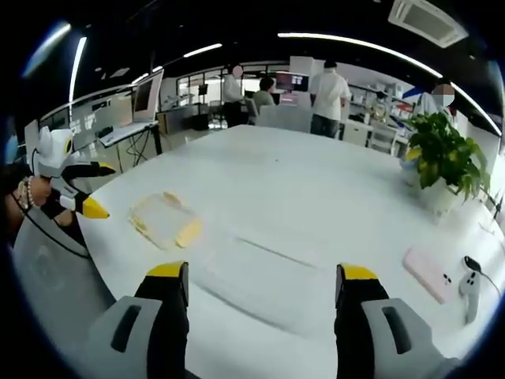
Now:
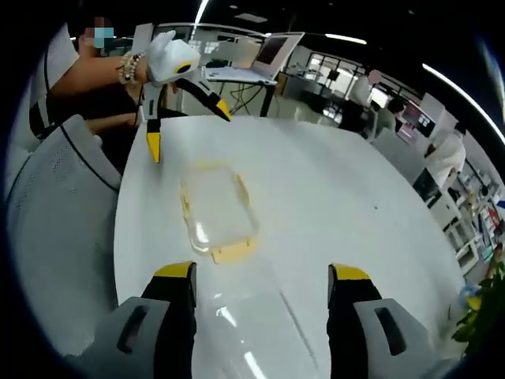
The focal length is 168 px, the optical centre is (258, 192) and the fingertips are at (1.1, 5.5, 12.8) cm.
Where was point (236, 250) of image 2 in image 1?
[190, 231]
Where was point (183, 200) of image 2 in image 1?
[139, 228]
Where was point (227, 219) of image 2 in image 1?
[173, 220]
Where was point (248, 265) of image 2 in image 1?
[204, 236]
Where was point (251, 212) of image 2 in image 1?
[186, 209]
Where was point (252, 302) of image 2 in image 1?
[223, 254]
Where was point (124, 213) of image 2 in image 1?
[103, 264]
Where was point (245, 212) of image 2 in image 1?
[182, 210]
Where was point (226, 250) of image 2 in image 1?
[183, 235]
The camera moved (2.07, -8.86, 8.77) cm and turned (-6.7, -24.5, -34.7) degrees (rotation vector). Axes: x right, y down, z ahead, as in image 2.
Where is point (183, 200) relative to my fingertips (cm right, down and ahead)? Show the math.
Match in image 1: (139, 228)
Lens distortion: too large to triangulate
Depth: about 25.2 cm
Right of the camera: about -12.2 cm
Down from the camera: about 1.4 cm
Offset = (right, down, depth) - fingertips = (-12.2, 1.4, 25.2) - (1.1, 5.5, 12.8) = (-13.3, -4.1, 12.4) cm
Between the fingers? no
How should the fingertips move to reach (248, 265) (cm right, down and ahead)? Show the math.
Match in image 1: (204, 236)
Lens distortion: too large to triangulate
Depth: about 21.5 cm
Right of the camera: about -1.5 cm
Down from the camera: about 10.1 cm
Offset = (right, down, depth) - fingertips = (-1.5, 10.1, 21.5) - (1.1, 5.5, 12.8) = (-2.6, 4.6, 8.7) cm
Between the fingers? no
